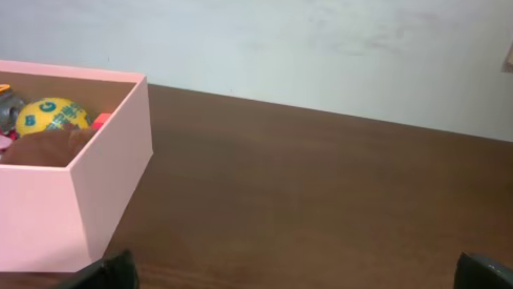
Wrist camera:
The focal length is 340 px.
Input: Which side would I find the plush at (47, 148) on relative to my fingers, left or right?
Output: left
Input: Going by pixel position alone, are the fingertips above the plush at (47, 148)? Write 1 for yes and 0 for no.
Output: 0
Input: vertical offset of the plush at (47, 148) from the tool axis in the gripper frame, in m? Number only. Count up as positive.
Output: -0.052
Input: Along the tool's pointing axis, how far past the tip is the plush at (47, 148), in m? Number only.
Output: 0.184
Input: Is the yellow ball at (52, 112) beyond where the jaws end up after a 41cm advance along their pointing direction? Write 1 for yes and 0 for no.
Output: 0
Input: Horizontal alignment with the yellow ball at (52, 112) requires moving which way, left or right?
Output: left
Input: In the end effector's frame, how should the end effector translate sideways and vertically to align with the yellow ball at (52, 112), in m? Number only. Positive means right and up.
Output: (-0.251, -0.043)
